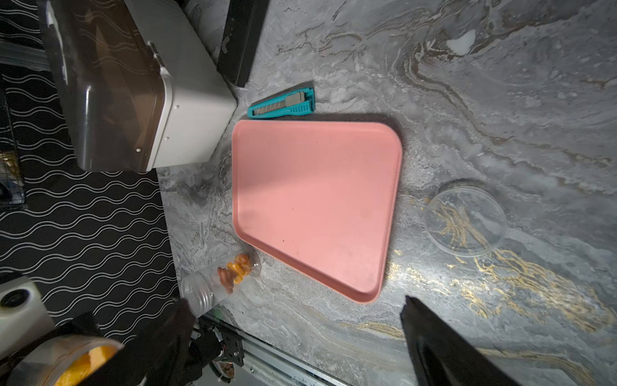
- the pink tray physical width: 22.3 cm
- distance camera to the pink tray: 32.1 cm
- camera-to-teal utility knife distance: 33.0 cm
